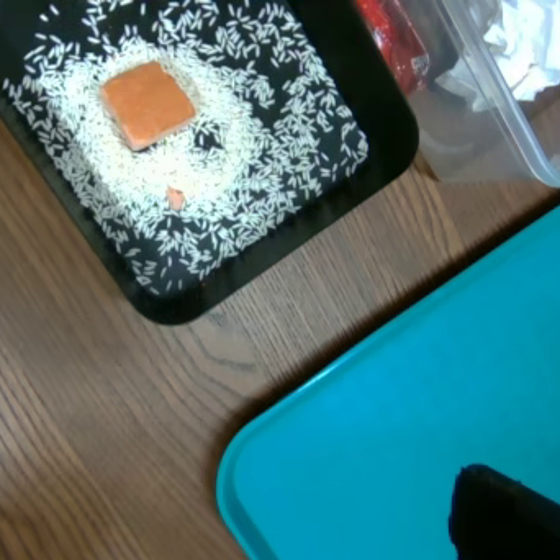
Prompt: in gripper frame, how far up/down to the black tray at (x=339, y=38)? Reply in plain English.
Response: For the arm to point straight at the black tray at (x=339, y=38), its up/down shift in gripper coordinates is 72mm up.

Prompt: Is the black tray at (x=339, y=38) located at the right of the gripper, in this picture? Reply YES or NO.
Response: YES

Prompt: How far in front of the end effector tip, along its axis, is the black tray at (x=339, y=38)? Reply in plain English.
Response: The forward offset of the black tray at (x=339, y=38) from the gripper's fingertips along the gripper's axis is 265mm.

